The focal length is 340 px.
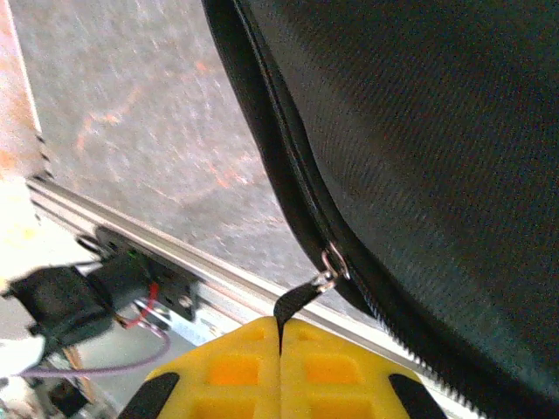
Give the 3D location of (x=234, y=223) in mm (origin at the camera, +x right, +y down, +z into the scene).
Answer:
(-47, 16, 331)

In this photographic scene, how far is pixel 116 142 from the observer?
39.7 cm

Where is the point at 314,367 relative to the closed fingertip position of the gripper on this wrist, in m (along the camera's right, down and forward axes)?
(0.006, -0.001, -0.022)

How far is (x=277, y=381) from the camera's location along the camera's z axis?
0.207 feet

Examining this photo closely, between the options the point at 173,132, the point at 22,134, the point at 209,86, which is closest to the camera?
the point at 209,86

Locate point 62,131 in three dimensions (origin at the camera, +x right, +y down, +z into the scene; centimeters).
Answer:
(-30.1, -10.3, 46.1)

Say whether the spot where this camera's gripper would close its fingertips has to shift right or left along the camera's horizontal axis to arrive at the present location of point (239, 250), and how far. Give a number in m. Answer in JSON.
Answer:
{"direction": "left", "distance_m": 0.043}

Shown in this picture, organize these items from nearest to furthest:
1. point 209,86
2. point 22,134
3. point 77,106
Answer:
point 209,86 → point 77,106 → point 22,134

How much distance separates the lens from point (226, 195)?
324 mm

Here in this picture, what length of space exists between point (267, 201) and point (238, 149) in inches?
2.01

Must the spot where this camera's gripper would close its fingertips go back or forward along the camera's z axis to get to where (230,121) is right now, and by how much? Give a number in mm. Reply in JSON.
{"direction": "forward", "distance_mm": 197}

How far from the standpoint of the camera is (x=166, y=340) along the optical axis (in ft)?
1.59

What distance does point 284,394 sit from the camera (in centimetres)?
6.1

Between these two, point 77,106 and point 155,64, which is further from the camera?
point 77,106

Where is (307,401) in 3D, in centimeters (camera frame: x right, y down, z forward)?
(0.4, 3.3, 5.7)

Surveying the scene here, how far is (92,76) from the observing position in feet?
1.25

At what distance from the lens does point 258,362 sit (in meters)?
0.07

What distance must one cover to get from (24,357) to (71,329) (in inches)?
1.63

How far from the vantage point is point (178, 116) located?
323mm

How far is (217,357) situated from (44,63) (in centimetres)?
50.3

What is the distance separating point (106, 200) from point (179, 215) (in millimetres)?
150

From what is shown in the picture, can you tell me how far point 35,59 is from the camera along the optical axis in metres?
0.44

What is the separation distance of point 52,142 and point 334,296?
45.9cm

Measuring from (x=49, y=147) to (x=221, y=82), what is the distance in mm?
369

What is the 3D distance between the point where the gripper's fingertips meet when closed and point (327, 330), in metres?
0.23

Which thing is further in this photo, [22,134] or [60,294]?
[22,134]
